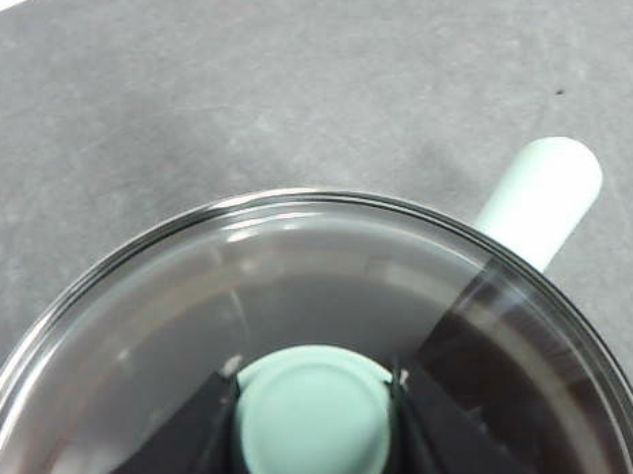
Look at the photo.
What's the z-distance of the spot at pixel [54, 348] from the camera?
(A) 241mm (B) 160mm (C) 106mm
B
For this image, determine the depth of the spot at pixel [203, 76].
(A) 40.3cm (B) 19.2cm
A
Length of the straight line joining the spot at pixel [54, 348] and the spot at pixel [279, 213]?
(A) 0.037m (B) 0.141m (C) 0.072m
C
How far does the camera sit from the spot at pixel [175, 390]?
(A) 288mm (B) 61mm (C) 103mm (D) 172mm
D
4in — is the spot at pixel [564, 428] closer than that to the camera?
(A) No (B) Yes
A
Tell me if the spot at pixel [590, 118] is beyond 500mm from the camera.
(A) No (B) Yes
A
